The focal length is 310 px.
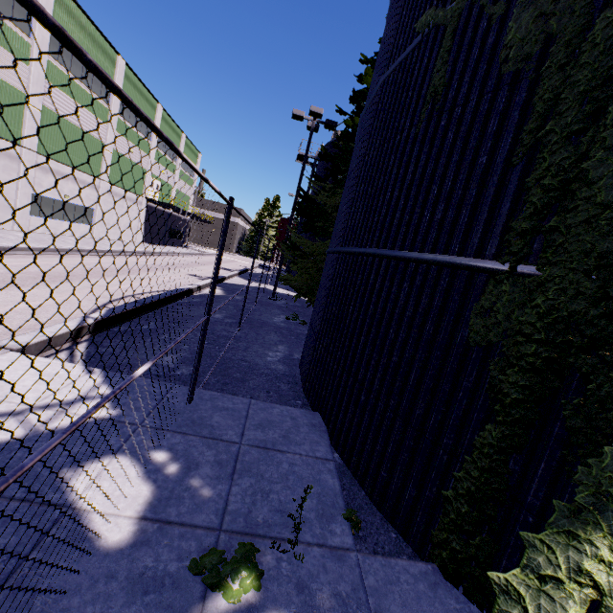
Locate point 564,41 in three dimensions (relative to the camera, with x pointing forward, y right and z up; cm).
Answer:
(255, 214, 220)

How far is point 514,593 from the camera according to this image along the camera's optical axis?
134cm

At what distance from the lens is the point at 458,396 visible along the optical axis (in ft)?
9.71

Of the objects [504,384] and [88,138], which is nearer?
[504,384]

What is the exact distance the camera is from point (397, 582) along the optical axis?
2.60 metres

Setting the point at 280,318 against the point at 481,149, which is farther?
the point at 280,318

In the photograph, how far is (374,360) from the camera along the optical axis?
13.3 ft

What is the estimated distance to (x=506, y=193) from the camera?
9.29ft

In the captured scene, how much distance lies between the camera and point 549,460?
2.32 meters

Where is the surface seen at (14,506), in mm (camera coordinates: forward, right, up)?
(2441, -2323, -1591)

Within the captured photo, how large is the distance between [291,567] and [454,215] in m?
3.62

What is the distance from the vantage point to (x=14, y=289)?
8492 millimetres

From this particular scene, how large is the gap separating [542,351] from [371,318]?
7.00ft

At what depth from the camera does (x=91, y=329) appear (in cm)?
679

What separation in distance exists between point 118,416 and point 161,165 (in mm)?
40887

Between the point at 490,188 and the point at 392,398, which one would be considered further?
the point at 392,398

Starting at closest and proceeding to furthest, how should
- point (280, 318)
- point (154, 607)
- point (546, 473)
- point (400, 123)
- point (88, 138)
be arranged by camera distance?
point (154, 607) → point (546, 473) → point (400, 123) → point (280, 318) → point (88, 138)

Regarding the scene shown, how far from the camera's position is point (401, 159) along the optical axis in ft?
13.9

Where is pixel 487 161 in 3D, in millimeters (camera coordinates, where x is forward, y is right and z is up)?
(3020, 1779, 1430)

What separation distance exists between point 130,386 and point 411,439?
398 centimetres

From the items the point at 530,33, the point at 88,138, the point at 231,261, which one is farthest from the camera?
the point at 231,261

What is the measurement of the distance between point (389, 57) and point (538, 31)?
133 inches

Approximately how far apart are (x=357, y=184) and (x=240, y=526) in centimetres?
536
